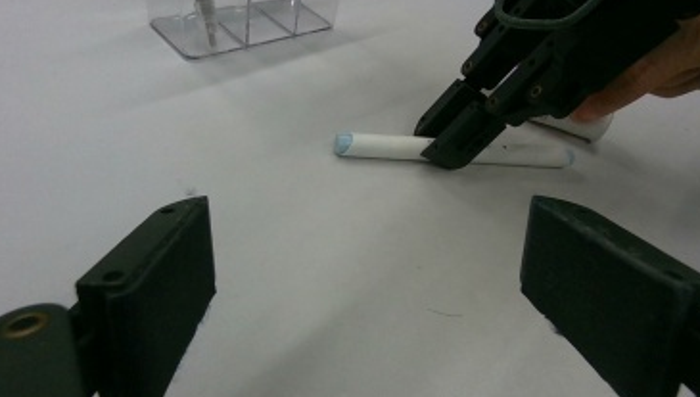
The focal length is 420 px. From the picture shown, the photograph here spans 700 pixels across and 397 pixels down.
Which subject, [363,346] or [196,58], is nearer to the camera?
[363,346]

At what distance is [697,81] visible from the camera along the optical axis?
20.8 centimetres

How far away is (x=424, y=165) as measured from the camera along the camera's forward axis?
9.25 inches

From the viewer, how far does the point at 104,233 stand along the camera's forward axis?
0.533 feet

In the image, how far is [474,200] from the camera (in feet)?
0.735

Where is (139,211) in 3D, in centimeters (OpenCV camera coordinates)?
(-8.9, 0.6, 17.3)

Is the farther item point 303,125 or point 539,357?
point 303,125

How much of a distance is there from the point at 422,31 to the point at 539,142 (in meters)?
0.152

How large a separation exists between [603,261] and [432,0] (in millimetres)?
402

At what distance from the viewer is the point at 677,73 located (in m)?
0.193

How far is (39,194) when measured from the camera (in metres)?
0.168

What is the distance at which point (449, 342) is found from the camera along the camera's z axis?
0.163 m

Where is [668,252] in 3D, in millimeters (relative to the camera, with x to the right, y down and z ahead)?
(170, 29, 227)

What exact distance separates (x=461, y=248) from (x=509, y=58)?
0.342 feet

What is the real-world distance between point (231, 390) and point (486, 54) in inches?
7.77

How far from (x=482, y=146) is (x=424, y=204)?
0.044 meters

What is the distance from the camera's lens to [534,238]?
0.094m

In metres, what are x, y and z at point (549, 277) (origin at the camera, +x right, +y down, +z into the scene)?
(0.042, 0.017, 0.090)

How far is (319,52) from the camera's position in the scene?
0.980 ft

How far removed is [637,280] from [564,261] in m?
0.016

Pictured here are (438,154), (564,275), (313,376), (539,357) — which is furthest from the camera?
(438,154)

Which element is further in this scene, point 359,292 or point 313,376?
point 359,292

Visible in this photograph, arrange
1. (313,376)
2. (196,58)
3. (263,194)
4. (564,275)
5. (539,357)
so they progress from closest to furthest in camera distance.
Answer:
(564,275) → (313,376) → (539,357) → (263,194) → (196,58)
